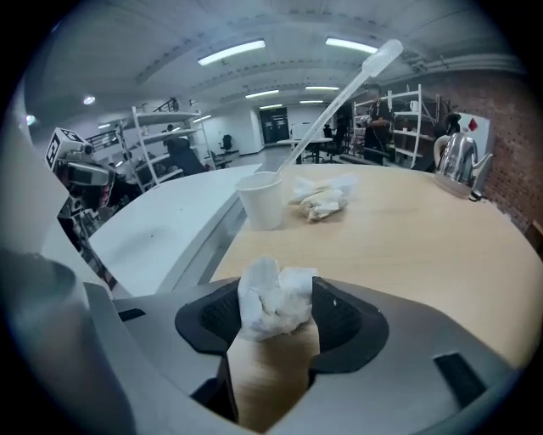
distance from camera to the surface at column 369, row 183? 28.8 cm
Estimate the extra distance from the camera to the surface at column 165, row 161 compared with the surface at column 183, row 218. 226.5 cm
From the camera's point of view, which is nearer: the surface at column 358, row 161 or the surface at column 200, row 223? the surface at column 200, row 223
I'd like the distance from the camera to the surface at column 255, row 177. 19.5 cm
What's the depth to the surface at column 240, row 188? 17.8 cm
